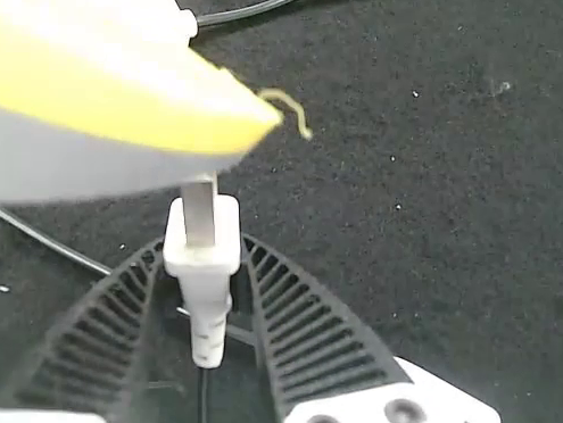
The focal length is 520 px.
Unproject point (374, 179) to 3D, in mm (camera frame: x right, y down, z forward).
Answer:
(41, -14, 229)

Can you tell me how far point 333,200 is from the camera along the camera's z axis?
0.713 feet

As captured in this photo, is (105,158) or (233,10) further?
(233,10)

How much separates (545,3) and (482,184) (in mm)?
147

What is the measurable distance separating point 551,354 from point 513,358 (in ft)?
0.062

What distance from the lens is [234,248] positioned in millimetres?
116

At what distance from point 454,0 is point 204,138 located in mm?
275

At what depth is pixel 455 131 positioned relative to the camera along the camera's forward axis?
254 mm

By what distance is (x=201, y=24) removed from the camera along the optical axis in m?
0.228

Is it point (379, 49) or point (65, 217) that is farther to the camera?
point (379, 49)

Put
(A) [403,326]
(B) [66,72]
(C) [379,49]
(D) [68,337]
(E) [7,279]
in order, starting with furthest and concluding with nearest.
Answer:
(C) [379,49]
(A) [403,326]
(E) [7,279]
(D) [68,337]
(B) [66,72]

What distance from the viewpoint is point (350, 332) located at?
3.80 inches

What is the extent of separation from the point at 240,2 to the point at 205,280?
172mm

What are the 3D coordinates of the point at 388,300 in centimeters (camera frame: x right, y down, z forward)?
(4.2, 3.5, 20.8)

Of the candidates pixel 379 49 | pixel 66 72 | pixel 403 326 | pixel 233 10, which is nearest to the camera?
pixel 66 72

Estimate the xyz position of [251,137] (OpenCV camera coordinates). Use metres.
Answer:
(-0.004, -0.011, 0.075)

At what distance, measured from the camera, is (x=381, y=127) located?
241 millimetres

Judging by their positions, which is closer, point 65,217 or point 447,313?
point 65,217

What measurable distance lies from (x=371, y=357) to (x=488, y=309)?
0.149m

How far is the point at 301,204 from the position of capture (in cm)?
21.2

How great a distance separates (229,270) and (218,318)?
0.71 inches

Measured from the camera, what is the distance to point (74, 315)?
0.096 meters

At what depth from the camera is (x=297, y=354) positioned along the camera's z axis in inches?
3.60
